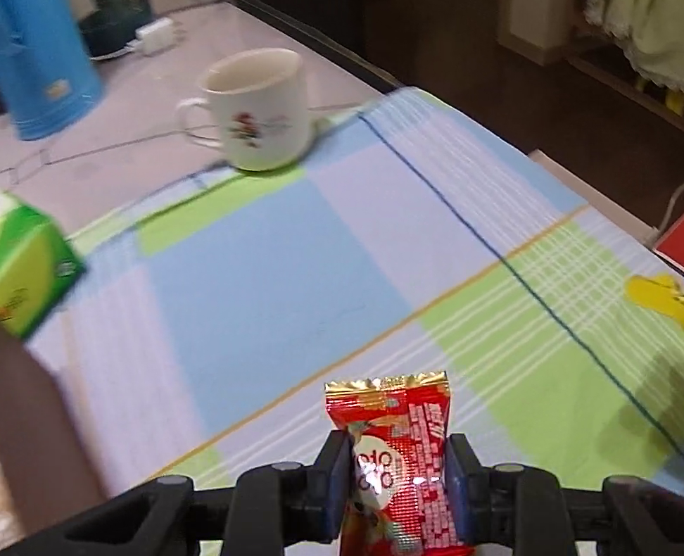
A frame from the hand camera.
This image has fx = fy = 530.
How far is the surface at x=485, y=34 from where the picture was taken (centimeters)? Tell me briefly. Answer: 216.1 cm.
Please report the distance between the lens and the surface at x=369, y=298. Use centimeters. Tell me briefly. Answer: Maybe 33.8 cm.
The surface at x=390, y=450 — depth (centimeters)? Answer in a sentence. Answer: Its depth is about 13.7 cm.
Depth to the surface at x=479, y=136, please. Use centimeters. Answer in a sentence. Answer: It's 43.8 cm away.
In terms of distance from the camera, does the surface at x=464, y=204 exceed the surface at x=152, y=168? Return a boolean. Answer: false
